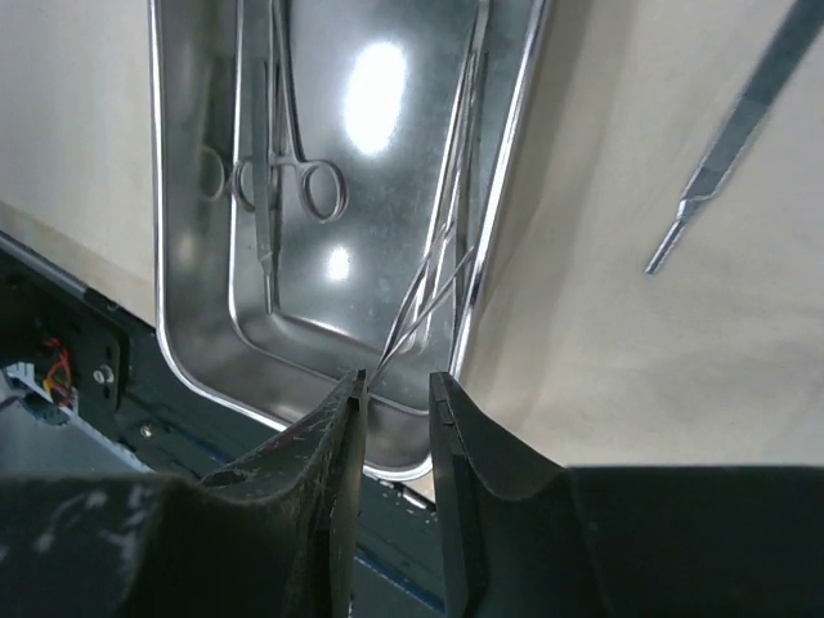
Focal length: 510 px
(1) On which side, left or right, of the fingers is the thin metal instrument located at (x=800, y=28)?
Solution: Looks like right.
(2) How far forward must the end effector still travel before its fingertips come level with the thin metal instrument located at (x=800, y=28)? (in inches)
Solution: 3.3 in or so.
